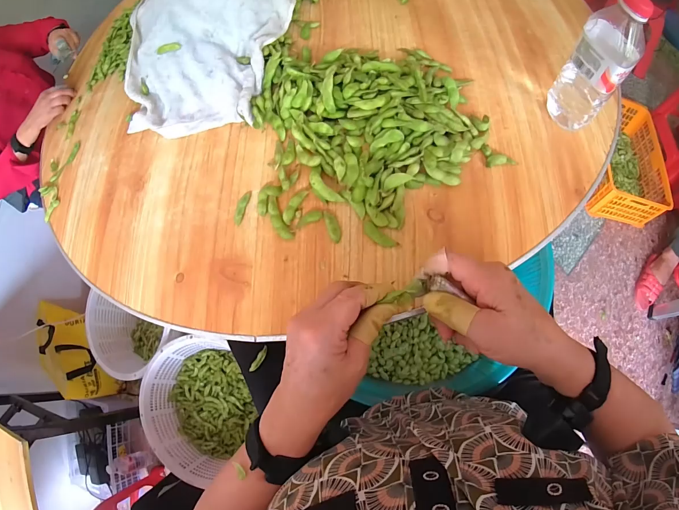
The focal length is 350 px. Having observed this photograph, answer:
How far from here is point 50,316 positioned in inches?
37.19

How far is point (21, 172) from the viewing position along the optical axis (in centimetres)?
56.5

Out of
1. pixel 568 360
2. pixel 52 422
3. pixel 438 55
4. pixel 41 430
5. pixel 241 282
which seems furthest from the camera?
pixel 52 422

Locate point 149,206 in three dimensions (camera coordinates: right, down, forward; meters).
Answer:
(-0.257, -0.071, 0.430)

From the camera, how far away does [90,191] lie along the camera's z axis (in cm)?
46.3

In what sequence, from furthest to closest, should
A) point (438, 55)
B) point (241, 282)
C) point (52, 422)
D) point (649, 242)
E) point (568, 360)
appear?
point (649, 242), point (52, 422), point (438, 55), point (241, 282), point (568, 360)

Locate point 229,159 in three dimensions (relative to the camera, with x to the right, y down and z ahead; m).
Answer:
(-0.138, -0.122, 0.422)

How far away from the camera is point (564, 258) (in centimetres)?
104.3

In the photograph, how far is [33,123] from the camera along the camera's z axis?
0.518m

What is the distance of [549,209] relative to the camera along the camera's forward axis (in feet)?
1.133

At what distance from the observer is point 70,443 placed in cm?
91.2

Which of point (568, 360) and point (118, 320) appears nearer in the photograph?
point (568, 360)

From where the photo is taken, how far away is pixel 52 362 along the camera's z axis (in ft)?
2.732

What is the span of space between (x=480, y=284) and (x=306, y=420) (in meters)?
0.168

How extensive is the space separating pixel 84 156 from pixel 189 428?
81.8cm

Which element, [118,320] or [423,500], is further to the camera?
[118,320]

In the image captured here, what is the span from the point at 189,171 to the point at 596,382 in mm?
503

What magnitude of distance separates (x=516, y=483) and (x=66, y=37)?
3.295 feet

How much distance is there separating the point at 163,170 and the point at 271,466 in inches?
15.63

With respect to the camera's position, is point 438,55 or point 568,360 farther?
point 438,55

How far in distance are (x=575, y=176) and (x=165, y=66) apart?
59.1 cm

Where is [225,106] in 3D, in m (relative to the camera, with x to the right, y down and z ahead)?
(-0.154, -0.207, 0.440)

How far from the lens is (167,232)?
0.412 meters
